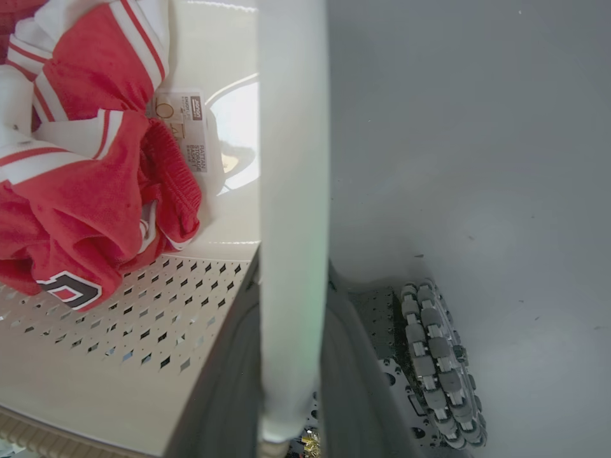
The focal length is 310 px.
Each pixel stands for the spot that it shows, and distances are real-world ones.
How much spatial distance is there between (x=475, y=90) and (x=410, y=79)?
0.074 meters

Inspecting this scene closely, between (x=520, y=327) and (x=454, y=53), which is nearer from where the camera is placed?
(x=454, y=53)

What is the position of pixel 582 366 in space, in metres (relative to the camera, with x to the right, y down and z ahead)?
(0.443, 0.221, 0.516)

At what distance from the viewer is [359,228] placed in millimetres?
482

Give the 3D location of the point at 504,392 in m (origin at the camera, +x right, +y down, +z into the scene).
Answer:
(0.349, 0.288, 0.568)

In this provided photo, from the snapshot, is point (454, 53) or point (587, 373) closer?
point (454, 53)

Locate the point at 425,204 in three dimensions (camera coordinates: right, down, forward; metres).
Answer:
(0.165, -0.034, 0.448)

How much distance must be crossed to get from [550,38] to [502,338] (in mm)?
426

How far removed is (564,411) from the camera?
0.558 meters

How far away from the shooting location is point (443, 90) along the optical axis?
378mm

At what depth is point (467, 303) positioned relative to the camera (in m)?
0.506

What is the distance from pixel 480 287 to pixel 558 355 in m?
0.183

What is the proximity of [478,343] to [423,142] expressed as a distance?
35.3 cm

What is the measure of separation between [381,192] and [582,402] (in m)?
0.515

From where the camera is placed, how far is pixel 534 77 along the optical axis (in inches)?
14.07

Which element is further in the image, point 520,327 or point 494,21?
point 520,327

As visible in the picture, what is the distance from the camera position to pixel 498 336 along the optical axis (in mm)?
523

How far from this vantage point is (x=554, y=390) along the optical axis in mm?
546

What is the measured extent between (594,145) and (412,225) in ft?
0.738

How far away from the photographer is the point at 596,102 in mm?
356

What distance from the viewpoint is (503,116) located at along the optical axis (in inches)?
15.02
